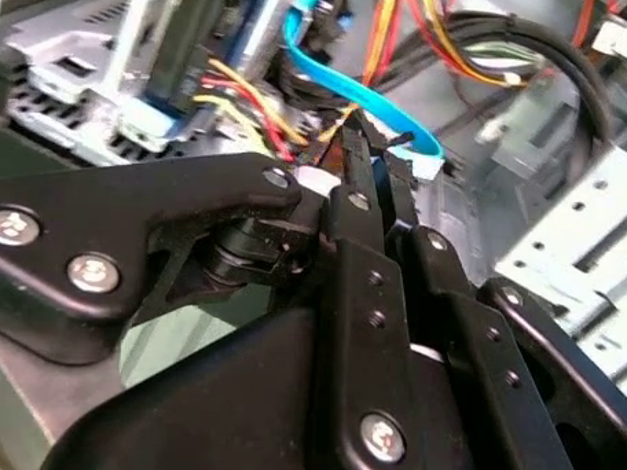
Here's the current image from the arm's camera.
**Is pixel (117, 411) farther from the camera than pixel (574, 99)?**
No.

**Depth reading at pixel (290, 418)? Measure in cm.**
7.0 cm.

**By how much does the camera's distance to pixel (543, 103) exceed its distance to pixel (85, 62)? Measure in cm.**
5.5 cm.

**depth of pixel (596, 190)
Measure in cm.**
17.5 cm.

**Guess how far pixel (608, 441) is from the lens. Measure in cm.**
9.4 cm.

